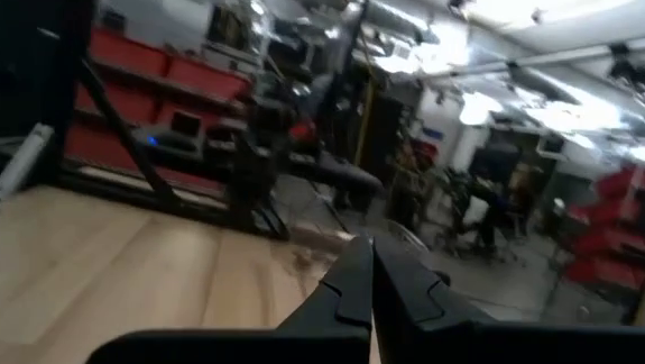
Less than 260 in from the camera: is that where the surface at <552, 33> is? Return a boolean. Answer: true
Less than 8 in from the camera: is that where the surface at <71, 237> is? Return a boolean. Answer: false
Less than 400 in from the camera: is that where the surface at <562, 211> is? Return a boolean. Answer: true
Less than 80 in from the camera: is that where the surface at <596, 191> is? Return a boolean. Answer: false
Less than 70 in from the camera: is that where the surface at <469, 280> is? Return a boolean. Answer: false
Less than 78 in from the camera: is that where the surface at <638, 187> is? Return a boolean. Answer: false
